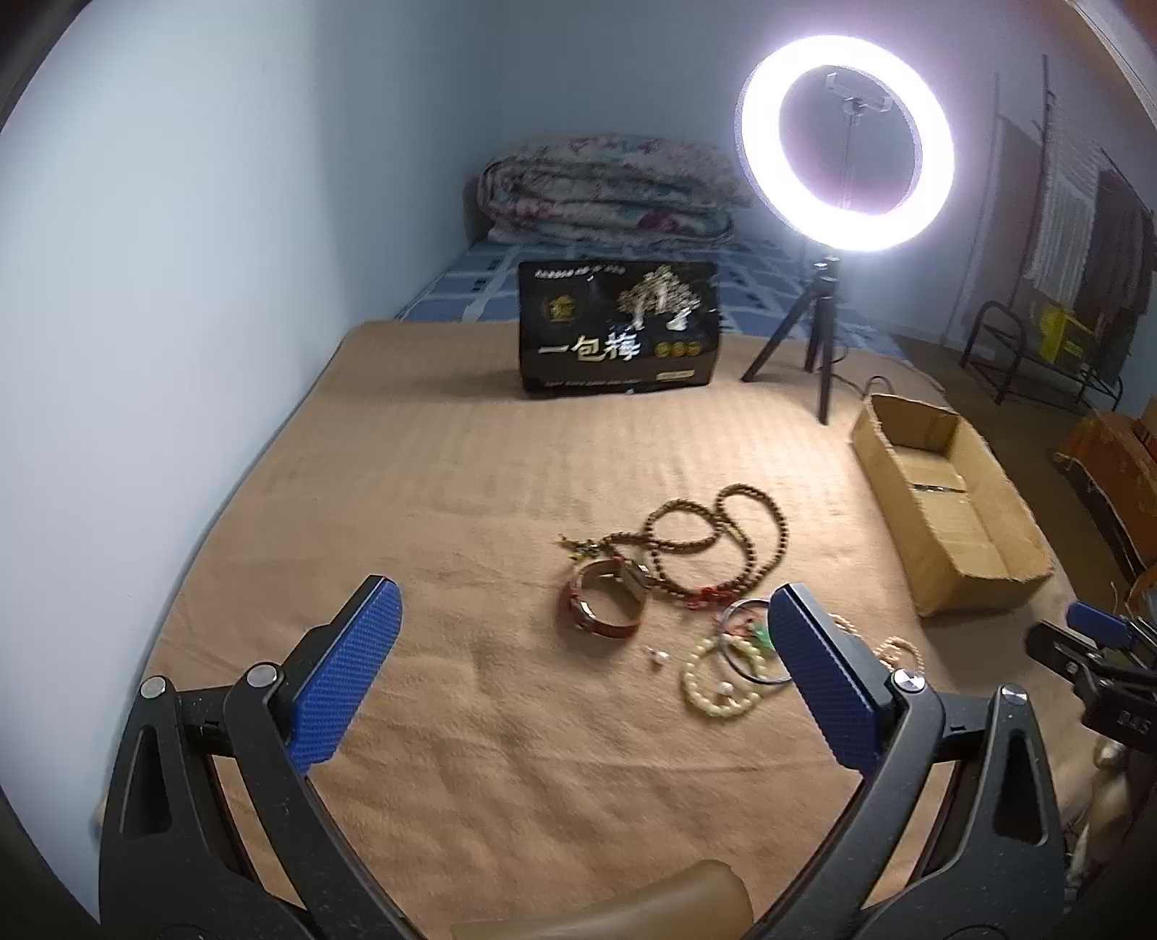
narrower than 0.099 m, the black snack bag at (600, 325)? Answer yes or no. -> No
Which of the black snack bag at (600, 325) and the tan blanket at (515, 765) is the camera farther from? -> black snack bag
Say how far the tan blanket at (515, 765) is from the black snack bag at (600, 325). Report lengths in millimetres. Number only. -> 428
